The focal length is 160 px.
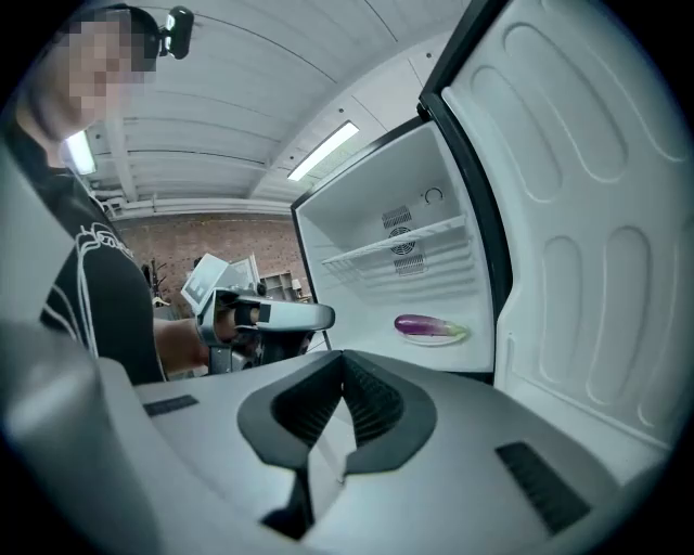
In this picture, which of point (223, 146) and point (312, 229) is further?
point (223, 146)

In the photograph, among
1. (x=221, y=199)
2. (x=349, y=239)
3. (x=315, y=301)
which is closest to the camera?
(x=315, y=301)

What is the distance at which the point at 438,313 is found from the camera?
0.43 m

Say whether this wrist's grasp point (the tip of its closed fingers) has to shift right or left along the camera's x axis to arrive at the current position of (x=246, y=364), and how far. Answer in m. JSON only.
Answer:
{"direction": "left", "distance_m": 0.101}

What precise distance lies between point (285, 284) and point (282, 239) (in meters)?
0.96

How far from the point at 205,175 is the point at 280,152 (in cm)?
122.5

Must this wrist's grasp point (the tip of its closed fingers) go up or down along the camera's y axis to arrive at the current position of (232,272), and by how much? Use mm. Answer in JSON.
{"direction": "up", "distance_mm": 54}

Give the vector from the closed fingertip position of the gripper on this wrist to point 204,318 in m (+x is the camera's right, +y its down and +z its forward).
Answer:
(-0.135, -0.008, 0.024)

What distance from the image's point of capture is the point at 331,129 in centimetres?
177.5

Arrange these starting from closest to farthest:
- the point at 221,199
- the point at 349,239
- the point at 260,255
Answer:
the point at 349,239, the point at 221,199, the point at 260,255

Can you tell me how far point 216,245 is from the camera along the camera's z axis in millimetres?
2213

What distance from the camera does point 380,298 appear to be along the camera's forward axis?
1.812 feet

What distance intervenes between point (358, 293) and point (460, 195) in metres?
0.41

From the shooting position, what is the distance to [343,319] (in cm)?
47.4

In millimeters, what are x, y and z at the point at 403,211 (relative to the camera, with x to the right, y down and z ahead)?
(169, -178, 445)

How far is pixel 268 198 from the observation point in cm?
296.1

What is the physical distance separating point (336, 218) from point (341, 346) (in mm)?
383

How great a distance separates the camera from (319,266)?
449mm

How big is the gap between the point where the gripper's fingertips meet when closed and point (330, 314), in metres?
0.05

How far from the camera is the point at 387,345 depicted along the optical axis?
0.39 m

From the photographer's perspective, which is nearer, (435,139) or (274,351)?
(274,351)

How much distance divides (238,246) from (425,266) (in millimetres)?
2949

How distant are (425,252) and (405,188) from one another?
183 millimetres

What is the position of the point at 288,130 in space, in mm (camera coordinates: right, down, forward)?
(-709, -1777, 1591)

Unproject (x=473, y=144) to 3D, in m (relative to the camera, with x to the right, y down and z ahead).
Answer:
(0.133, -0.135, 0.118)

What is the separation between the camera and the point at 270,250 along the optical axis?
2.95m

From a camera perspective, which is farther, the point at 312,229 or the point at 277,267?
the point at 277,267
